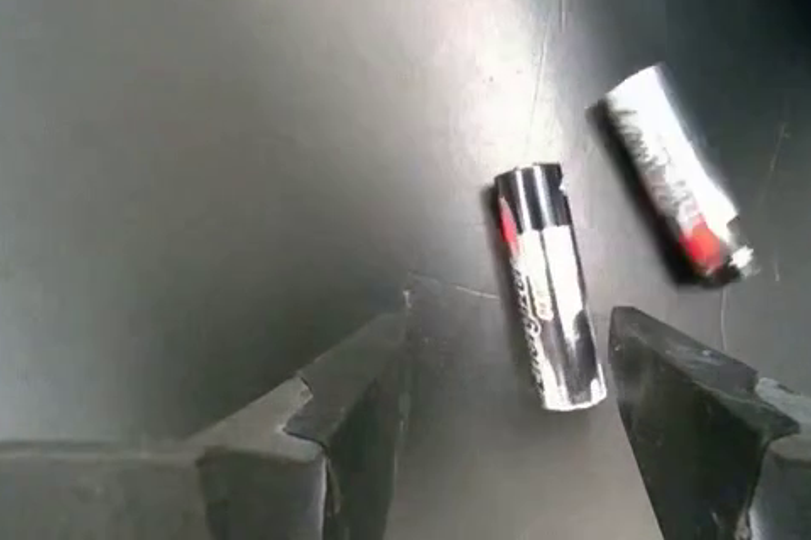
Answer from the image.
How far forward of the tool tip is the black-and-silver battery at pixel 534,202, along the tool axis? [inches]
It's 0.5 in.

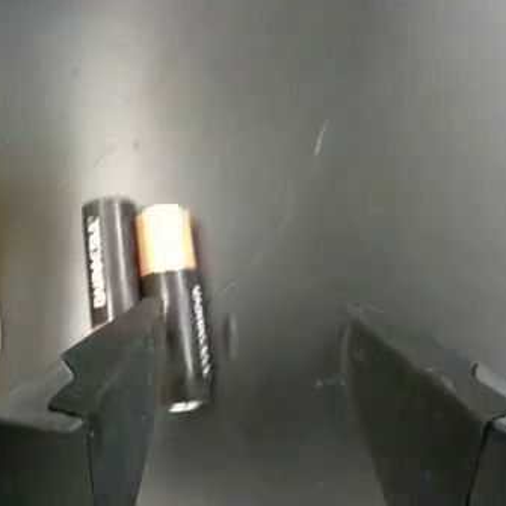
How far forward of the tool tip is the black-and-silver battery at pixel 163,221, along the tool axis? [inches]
It's 1.3 in.

